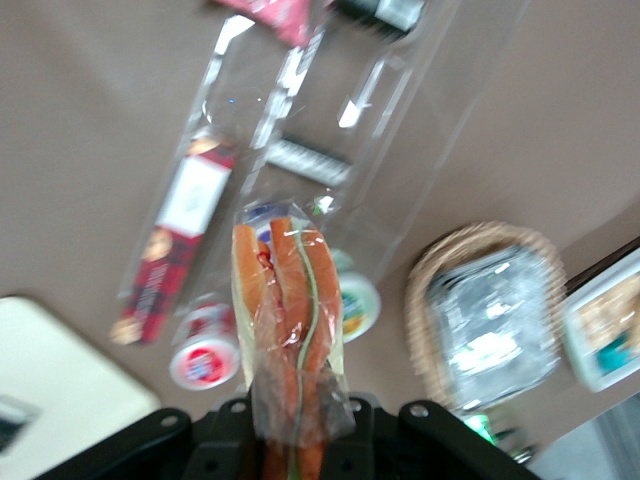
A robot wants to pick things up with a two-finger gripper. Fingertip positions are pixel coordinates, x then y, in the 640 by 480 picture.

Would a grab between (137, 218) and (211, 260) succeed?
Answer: Yes

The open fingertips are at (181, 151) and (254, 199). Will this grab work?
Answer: No

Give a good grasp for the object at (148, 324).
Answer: [[146, 228], [204, 250]]

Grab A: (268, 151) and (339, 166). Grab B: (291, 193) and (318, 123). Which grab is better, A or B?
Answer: B

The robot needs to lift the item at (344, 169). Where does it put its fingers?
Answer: [[295, 181], [312, 134]]

